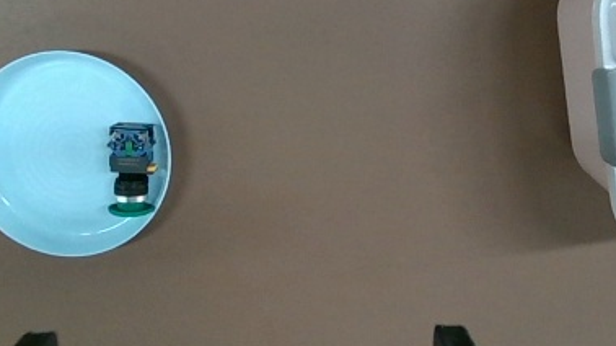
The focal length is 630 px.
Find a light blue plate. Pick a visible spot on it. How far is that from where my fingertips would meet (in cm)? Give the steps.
Where the fingertips would meet: at (250, 339), depth ≈ 16.4 cm
Light blue plate: at (33, 146), depth ≈ 56.3 cm
Forward = object depth − fingertip depth = 56.3 − 16.4 = 39.9 cm
Right of the fingertips ≈ -21.9 cm
Down from the fingertips ≈ -2.1 cm
Total distance = √(forward² + right² + down²) = √(39.9² + (-21.9)² + (-2.1)²) = 45.6 cm
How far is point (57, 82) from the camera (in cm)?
55.3
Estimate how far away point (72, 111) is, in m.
0.558
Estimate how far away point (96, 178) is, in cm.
56.7
